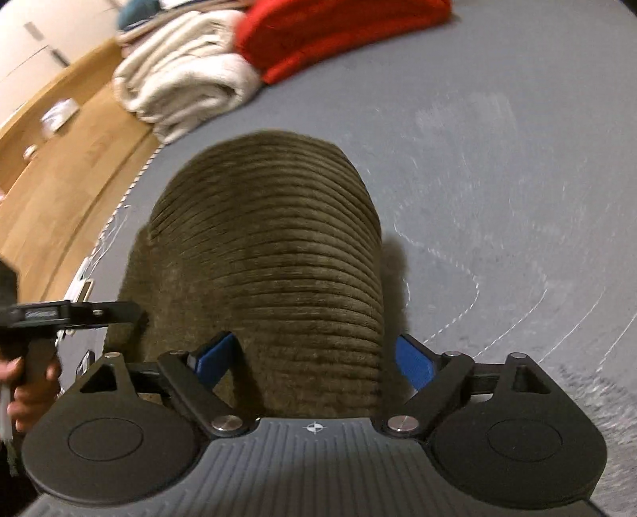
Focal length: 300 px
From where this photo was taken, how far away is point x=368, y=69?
530mm
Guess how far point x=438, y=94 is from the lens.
359mm
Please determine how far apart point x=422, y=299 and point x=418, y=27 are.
729mm
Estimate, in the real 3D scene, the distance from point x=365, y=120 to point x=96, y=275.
809mm
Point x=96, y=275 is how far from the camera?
692mm
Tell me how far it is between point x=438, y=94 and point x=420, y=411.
441mm
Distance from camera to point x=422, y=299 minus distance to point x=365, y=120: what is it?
-191mm
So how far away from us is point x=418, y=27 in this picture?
539mm
